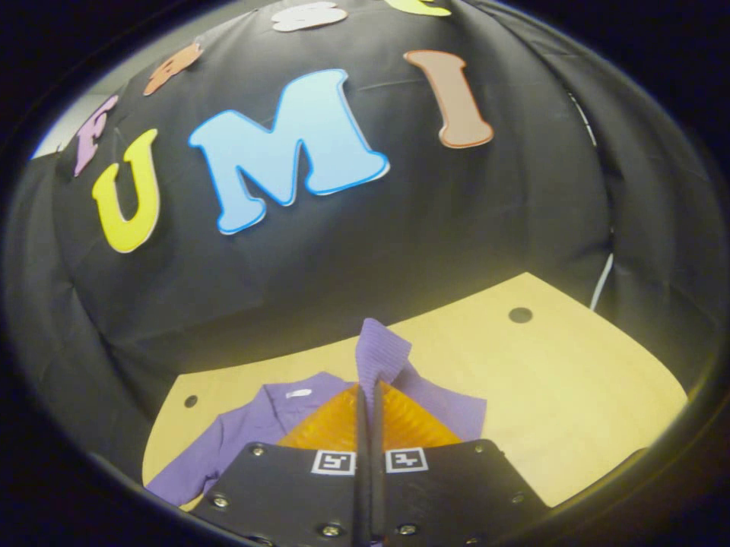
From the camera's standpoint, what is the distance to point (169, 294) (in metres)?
0.472

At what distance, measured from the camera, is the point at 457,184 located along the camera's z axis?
1.456 ft

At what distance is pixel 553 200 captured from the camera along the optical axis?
1.488ft

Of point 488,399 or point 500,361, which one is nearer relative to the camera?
point 488,399

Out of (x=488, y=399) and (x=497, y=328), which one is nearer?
(x=488, y=399)

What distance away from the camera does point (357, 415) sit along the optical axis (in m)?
0.097

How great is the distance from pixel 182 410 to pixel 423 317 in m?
0.699

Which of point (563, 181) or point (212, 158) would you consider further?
point (563, 181)

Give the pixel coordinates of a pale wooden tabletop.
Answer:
(563,396)

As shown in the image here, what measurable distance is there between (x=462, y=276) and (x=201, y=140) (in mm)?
682

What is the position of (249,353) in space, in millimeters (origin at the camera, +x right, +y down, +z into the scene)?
(-305, 238, 562)

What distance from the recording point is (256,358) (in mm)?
571

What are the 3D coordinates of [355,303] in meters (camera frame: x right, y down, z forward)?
(-0.021, 0.075, 0.532)

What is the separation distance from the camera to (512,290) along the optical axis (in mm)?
534

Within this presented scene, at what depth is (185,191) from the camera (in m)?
0.394

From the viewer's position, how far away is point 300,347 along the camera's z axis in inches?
22.44

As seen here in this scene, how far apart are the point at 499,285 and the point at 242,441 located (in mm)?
723

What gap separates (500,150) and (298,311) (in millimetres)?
614
